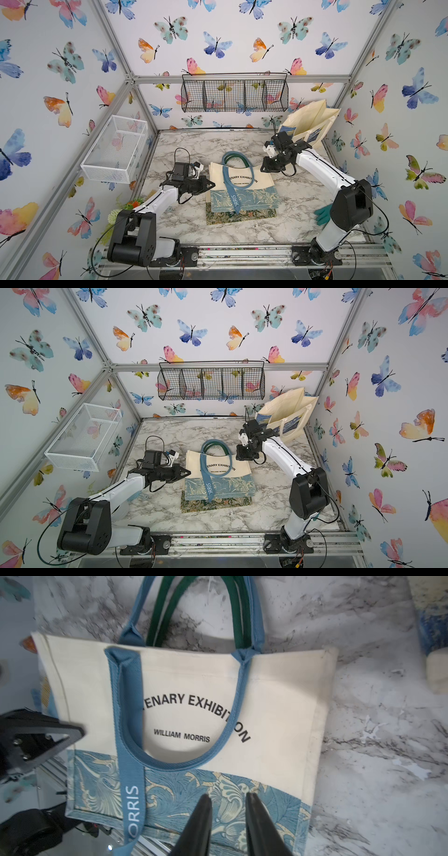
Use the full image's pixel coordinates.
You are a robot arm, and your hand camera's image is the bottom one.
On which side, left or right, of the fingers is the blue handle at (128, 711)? left
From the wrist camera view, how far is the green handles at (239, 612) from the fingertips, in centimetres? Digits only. 21.0
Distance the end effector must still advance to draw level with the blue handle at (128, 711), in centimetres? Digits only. 11.8
